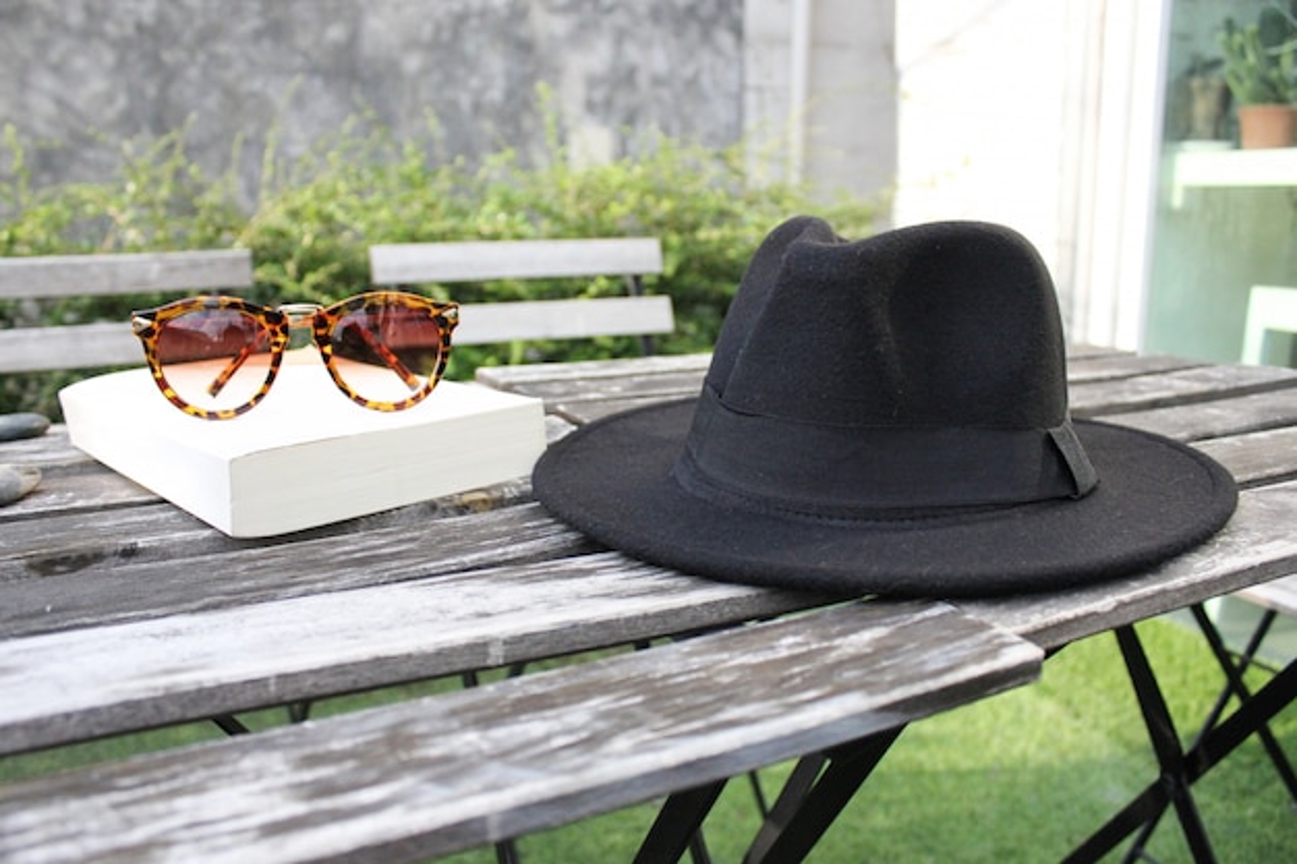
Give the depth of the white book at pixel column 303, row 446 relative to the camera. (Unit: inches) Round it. About 34 inches.
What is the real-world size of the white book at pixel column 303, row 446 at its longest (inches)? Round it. About 10 inches.
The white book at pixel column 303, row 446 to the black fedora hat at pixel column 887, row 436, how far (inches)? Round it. About 11 inches.
